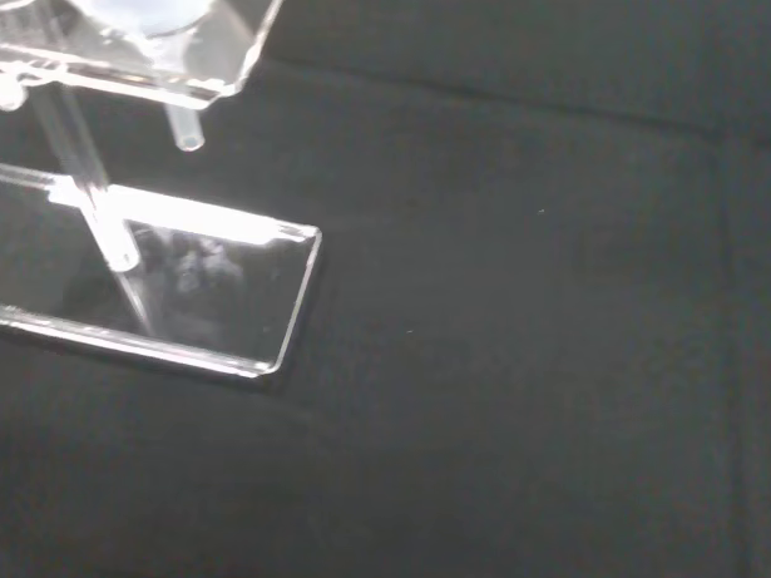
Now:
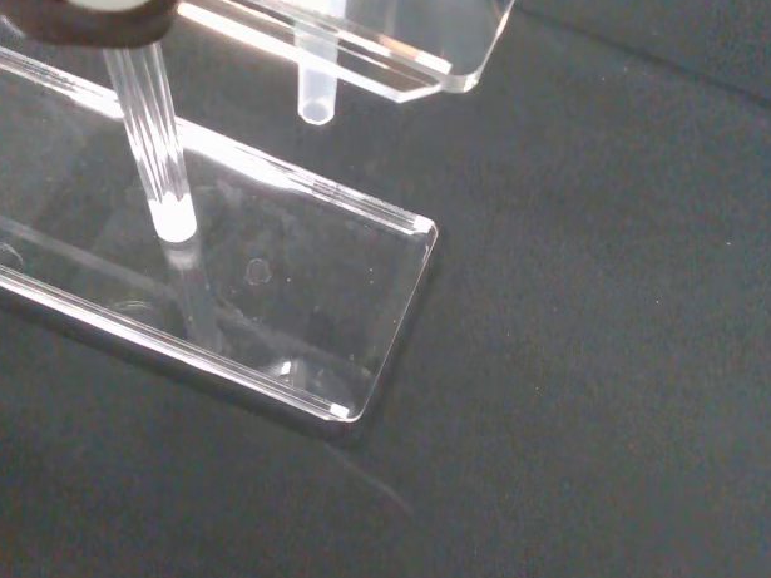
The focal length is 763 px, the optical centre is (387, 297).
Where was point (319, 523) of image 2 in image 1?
[255, 445]
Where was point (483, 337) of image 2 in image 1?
[363, 302]
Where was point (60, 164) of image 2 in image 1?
[33, 233]
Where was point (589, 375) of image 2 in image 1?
[445, 315]
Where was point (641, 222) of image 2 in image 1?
[473, 205]
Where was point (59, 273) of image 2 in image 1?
[41, 307]
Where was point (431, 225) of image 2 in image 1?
[316, 230]
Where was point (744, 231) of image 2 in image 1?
[551, 199]
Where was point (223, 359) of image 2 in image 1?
[168, 348]
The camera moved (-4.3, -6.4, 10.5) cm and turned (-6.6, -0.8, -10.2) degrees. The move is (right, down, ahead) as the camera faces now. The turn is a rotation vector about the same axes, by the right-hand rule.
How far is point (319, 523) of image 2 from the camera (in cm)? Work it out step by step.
Match in image 1: (255, 445)
Lens distortion: small
Without the rotation = (255, 445) rotated by (6.6, 0.8, 10.2) degrees = (252, 331)
Shift in y = 331 - 523 = -192 px
Pixels from centre = 331 - 297 = 34 px
Depth = (focal length * move down - pixels from centre * move ahead) / shift = (763 * (-6.4) - 34 * 10.5) / (-192) = (-4883.2 - 357) / (-192) = -5240.2 / (-192) = 27.3 cm
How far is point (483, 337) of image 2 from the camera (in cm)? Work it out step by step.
Match in image 1: (363, 302)
Lens distortion: small
Without the rotation = (363, 302) rotated by (6.6, 0.8, 10.2) degrees = (381, 211)
Shift in y = 211 - 337 = -126 px
Pixels from centre = 211 - 297 = -86 px
Depth = (focal length * move down - pixels from centre * move ahead) / shift = (763 * (-6.4) - (-86) * 10.5) / (-126) = (-4883.2 - (-903)) / (-126) = -3980.2 / (-126) = 31.6 cm
